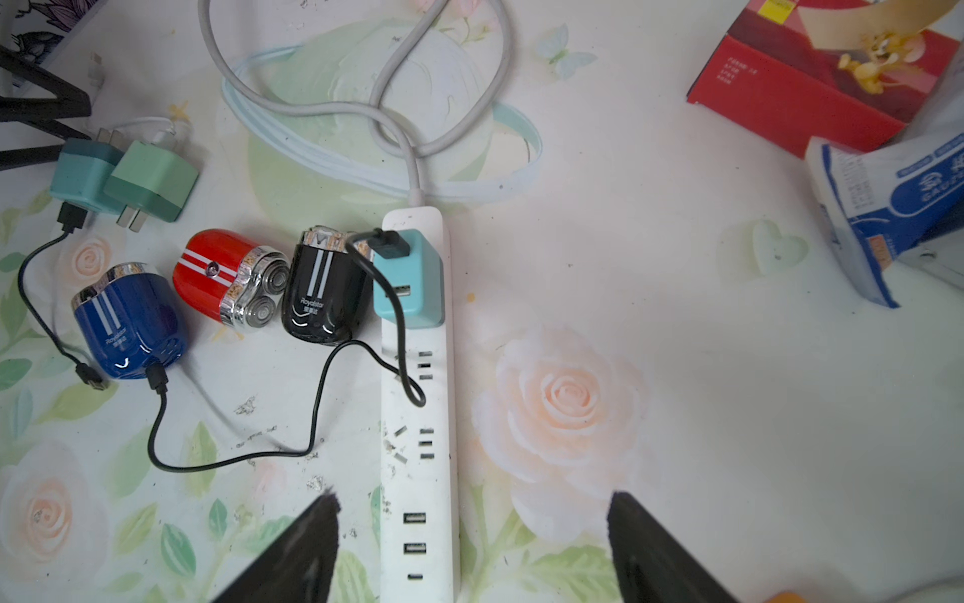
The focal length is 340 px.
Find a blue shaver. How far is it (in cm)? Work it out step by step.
Pixel: (125, 310)
Opposite edges: (107, 271), (152, 363)
Size in pixels = √((152 − 107)² + (363 − 271)²) = 102 px
Real size ≈ 6.8 cm
Depth = focal length × real size ÷ size in pixels = 340 × 6.8 ÷ 102 = 22.7 cm
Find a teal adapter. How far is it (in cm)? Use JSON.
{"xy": [88, 160], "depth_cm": 25.5}
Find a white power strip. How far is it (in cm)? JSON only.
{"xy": [419, 482], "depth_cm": 19.0}
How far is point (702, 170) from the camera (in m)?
0.230
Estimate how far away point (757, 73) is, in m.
0.203
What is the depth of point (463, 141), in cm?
25.4
